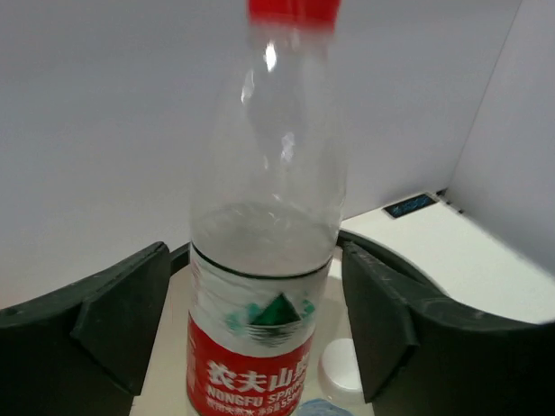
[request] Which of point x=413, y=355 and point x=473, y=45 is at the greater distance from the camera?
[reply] point x=473, y=45
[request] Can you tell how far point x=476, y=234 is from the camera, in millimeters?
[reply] 598
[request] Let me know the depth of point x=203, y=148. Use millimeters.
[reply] 408
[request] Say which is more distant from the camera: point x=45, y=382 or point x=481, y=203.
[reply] point x=481, y=203
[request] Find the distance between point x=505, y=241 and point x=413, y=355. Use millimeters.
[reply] 676
